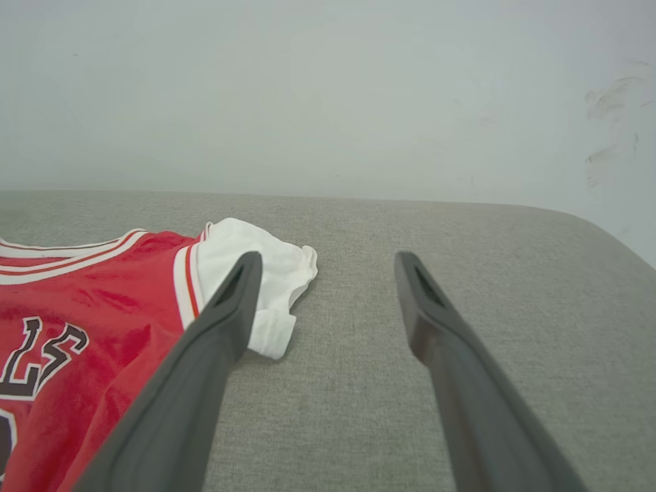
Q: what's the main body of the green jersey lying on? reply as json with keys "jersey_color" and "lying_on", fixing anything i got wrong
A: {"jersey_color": "red, not green", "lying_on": "a grey surface"}
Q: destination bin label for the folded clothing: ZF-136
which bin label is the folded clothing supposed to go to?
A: it should go to the bin labelled ZF-136.
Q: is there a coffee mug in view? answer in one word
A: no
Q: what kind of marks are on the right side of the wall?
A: faint grey smudges
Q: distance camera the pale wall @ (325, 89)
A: 51.4 cm
